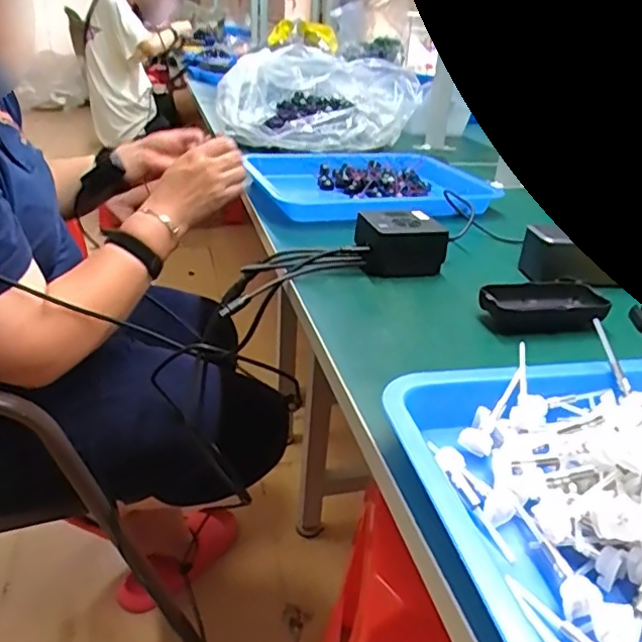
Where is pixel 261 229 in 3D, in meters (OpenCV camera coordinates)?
(-0.077, -0.120, 0.774)

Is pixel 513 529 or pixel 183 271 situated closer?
pixel 513 529

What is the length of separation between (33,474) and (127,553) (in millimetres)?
188

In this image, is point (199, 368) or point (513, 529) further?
point (199, 368)

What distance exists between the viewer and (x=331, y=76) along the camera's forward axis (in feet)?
3.75

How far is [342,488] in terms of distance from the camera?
1.24 meters

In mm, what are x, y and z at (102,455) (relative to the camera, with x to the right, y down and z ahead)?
(-277, 171, 749)

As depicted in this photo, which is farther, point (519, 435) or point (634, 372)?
point (634, 372)

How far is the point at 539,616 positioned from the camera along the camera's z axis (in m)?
0.25

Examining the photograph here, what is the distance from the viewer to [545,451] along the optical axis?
33.8 cm

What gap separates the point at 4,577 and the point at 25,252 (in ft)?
2.78

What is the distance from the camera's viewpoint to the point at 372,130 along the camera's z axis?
3.632ft

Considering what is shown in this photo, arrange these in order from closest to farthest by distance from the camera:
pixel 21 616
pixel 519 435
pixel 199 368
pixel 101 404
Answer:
pixel 519 435 < pixel 199 368 < pixel 101 404 < pixel 21 616

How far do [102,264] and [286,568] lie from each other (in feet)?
2.74

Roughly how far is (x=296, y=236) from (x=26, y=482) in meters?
0.45

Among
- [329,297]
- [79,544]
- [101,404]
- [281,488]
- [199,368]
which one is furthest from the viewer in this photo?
[281,488]

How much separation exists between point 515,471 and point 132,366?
1.948 feet

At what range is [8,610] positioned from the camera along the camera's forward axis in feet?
3.58

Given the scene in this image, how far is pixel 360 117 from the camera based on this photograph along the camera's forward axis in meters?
1.07

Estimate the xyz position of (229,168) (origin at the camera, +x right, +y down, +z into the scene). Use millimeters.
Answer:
(-115, -192, 744)

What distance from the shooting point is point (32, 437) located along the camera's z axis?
0.66 metres

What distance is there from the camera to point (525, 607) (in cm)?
25.6

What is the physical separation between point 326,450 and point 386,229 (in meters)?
0.71
